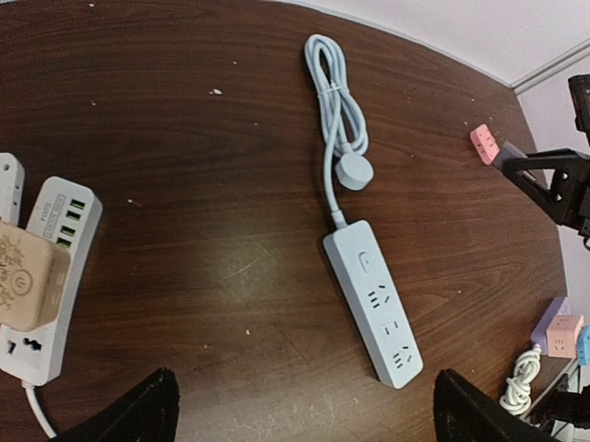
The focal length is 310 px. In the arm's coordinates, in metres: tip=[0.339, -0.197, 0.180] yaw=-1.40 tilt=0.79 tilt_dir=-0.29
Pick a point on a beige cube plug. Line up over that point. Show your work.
Beige cube plug: pixel (33, 262)
Going straight down, the gripper lands at: (222, 339)
Offset right in the image ≈ -0.130 m
Offset up in the image ≈ 0.042 m
Image right, in the arm's axes = (cos(yaw), sin(yaw)) = (cos(-1.40), sin(-1.40)) = (0.170, -0.985)
Image up, in the arm's axes = (-sin(yaw), cos(yaw)) = (0.985, 0.170)
Move = offset right × image right + offset up × image up = -0.130 × (0.170, -0.985) + 0.042 × (0.985, 0.170) = (0.019, 0.135) m
New position = tip + move = (0.339, -0.197) + (0.019, 0.135) = (0.358, -0.062) m
Length of the move = √(0.019² + 0.135²) = 0.136 m
Already lined up (within 0.02 m)? 0.136 ≥ 0.02, so no
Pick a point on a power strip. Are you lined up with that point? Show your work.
Power strip: pixel (353, 250)
Going straight down, the gripper lands at: (222, 339)
Offset right in the image ≈ 0.112 m
Offset up in the image ≈ 0.082 m
Image right, in the arm's axes = (cos(yaw), sin(yaw)) = (cos(-1.40), sin(-1.40)) = (0.170, -0.985)
Image up, in the arm's axes = (-sin(yaw), cos(yaw)) = (0.985, 0.170)
Move = offset right × image right + offset up × image up = 0.112 × (0.170, -0.985) + 0.082 × (0.985, 0.170) = (0.100, -0.096) m
New position = tip + move = (0.339, -0.197) + (0.100, -0.096) = (0.439, -0.293) m
Length of the move = √(0.100² + (-0.096)²) = 0.139 m
Lined up (within 0.02 m)? 0.139 ≥ 0.02, so no
